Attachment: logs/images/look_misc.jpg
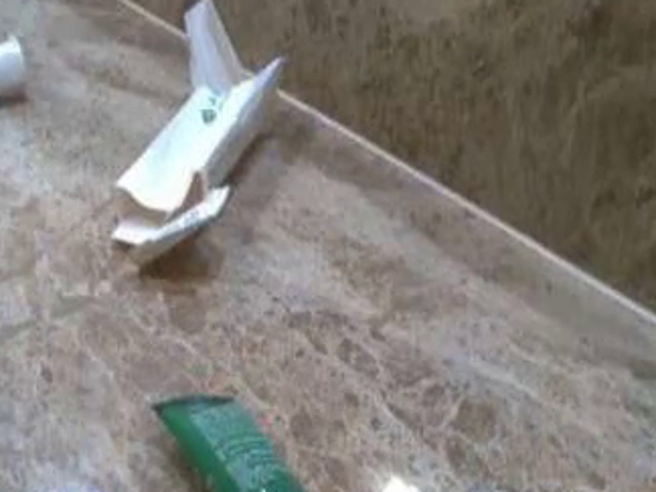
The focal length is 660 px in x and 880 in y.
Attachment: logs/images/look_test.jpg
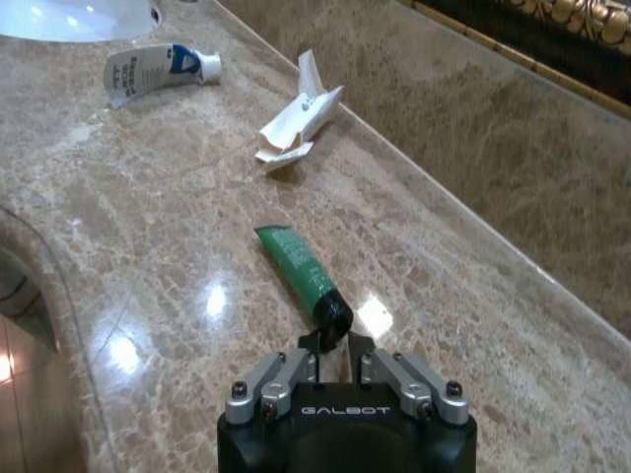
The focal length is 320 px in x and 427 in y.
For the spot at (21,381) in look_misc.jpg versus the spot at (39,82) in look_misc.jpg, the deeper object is the spot at (39,82) in look_misc.jpg.
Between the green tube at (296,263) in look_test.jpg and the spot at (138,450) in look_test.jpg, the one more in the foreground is the spot at (138,450) in look_test.jpg.
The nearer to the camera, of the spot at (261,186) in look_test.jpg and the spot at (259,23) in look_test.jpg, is the spot at (261,186) in look_test.jpg.
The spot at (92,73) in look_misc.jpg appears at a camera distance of 49 centimetres.
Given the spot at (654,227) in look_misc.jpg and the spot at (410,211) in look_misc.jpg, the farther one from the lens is the spot at (410,211) in look_misc.jpg.
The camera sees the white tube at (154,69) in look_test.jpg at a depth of 39 centimetres.
